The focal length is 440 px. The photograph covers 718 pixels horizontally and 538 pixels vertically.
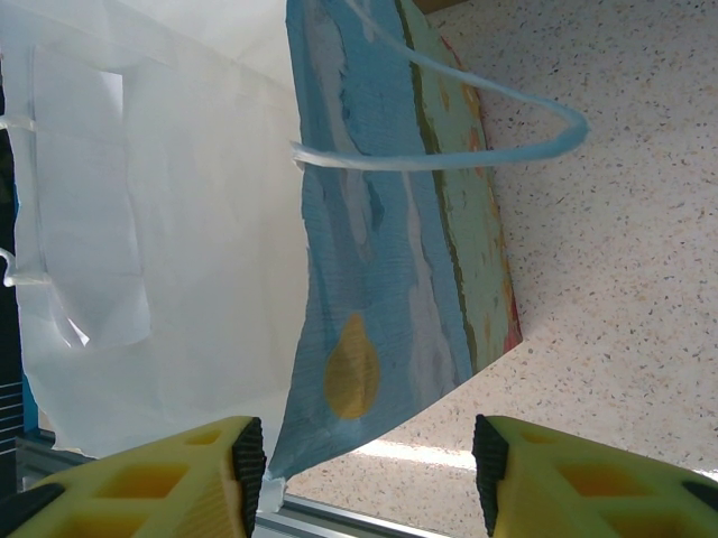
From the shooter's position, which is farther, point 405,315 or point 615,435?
point 615,435

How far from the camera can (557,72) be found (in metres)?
0.313

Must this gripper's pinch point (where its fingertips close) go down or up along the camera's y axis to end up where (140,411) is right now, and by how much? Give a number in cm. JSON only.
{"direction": "down", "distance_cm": 2.5}

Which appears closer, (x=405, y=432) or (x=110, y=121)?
(x=110, y=121)

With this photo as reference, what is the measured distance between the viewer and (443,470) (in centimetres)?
35.9

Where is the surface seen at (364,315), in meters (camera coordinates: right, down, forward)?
(0.001, 0.012, 0.129)

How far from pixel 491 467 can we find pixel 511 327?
0.237 metres

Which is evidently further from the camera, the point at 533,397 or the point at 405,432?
the point at 405,432

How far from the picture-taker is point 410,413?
0.153 m

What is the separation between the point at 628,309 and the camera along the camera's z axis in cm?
29.3

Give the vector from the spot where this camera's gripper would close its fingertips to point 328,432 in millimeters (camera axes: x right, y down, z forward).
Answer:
(-10, 6, 19)

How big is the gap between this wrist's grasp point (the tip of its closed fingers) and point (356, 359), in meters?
0.031

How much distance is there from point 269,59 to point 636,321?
0.296 meters

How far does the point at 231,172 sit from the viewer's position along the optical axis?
272 mm

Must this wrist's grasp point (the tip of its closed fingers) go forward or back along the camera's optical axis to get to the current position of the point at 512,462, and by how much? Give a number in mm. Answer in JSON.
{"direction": "back", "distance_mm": 22}

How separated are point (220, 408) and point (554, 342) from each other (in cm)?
23.2

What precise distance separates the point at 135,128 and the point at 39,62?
4.5cm

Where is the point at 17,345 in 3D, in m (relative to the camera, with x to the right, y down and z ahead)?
(-0.595, 0.125, 0.753)

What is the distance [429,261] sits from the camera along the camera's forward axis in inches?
7.59

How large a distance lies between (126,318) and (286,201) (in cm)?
14.9

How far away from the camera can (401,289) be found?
0.160 meters

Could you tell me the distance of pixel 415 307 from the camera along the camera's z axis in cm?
17.1

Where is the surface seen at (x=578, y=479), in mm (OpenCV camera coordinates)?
(35, 33, 71)

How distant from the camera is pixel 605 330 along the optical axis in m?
0.300

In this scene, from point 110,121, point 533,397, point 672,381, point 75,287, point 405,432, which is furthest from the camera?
point 405,432

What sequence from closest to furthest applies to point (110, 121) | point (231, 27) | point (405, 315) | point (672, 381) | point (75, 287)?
point (405, 315) < point (75, 287) < point (110, 121) < point (231, 27) < point (672, 381)

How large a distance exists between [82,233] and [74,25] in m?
0.097
